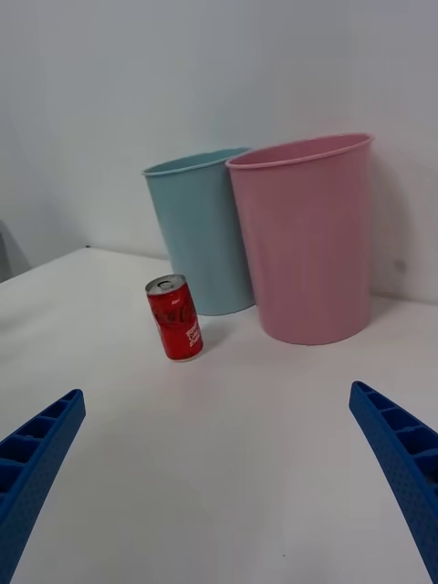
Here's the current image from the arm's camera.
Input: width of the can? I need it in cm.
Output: Probably around 5.1 cm.
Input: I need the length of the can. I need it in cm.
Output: Somewhere around 11.0 cm.
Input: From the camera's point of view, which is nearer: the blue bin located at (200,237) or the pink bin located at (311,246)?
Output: The pink bin is nearer the lens.
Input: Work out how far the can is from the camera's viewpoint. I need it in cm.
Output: Estimated at 43.6 cm.
